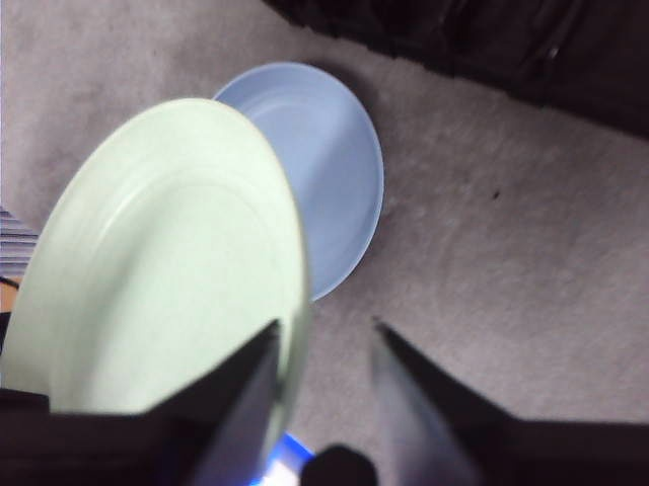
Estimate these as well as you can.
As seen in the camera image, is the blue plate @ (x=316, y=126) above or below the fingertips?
The blue plate @ (x=316, y=126) appears above the fingertips in the camera image.
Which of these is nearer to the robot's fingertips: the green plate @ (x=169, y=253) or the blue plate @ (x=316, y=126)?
Should be the green plate.
